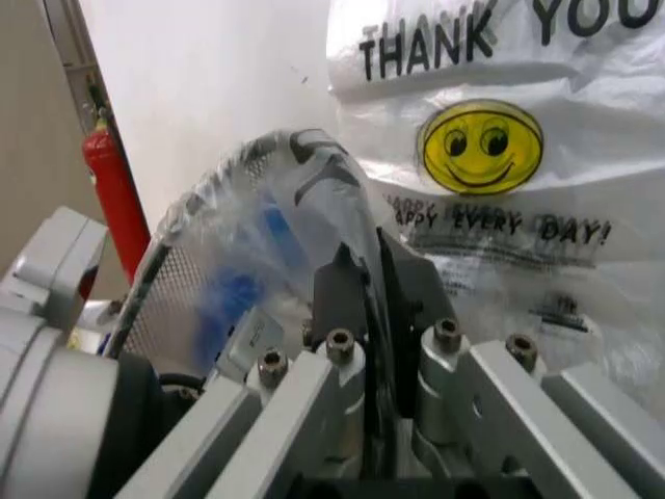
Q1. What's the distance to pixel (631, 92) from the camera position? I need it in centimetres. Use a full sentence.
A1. Seen from the camera, pixel (631, 92) lies at a depth of 25.7 cm.

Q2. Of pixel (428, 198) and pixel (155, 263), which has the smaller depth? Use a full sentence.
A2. Between pixel (428, 198) and pixel (155, 263), the one that comes first in depth is pixel (155, 263).

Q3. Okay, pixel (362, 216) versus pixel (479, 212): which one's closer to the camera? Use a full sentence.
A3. Of pixel (362, 216) and pixel (479, 212), the camera is closer to pixel (362, 216).

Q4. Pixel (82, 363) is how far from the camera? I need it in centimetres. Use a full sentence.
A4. In this image, the depth of pixel (82, 363) is roughly 13.0 cm.

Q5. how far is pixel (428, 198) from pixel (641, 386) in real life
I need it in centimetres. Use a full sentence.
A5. The 3D distance between pixel (641, 386) and pixel (428, 198) comes to 23.0 cm.

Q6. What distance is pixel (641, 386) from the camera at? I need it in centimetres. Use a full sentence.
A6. From the lens, pixel (641, 386) is about 30.3 cm away.

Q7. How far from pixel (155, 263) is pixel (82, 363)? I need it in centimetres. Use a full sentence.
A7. Measured in 3D, the distance from pixel (82, 363) to pixel (155, 263) is 9.2 cm.

